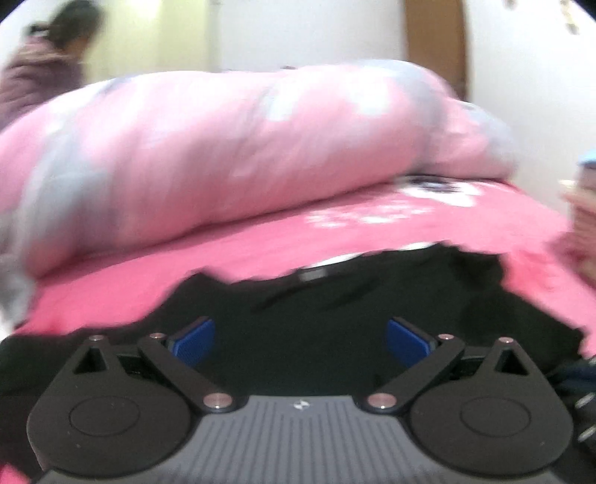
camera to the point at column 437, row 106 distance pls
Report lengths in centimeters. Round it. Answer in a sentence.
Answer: The camera is separated from the point at column 437, row 106 by 47 centimeters.
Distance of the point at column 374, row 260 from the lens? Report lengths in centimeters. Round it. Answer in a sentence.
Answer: In this image, the depth of the point at column 374, row 260 is roughly 28 centimeters.
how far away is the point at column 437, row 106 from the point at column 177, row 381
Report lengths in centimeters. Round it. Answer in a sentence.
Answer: In the real scene, the point at column 177, row 381 and the point at column 437, row 106 are separated by 62 centimeters, point to point.
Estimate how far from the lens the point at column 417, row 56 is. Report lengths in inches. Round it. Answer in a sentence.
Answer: The estimated depth of the point at column 417, row 56 from the camera is 67 inches.
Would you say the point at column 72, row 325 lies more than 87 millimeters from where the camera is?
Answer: Yep.
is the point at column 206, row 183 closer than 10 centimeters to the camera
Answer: Nope.
